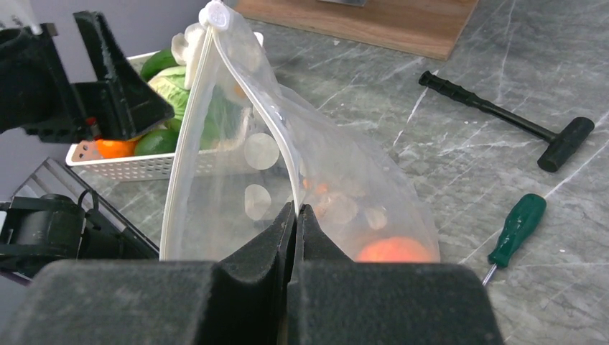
the spot at pixel column 534, row 305 camera depth: 302 mm.
the spot at pixel column 85, row 124 distance from lens: 258 mm.
the spot at pixel column 146, row 113 z distance from camera: 294 mm.
dist the spot at pixel column 146, row 113 to the spot at pixel column 185, row 95: 169 mm.
deeper object, the spot at pixel column 455, row 231 vs the spot at pixel column 185, row 95: The spot at pixel column 185, row 95.
the spot at pixel column 517, row 155 distance from lens: 370 mm.
the spot at pixel column 536, row 136 depth estimate: 373 mm.
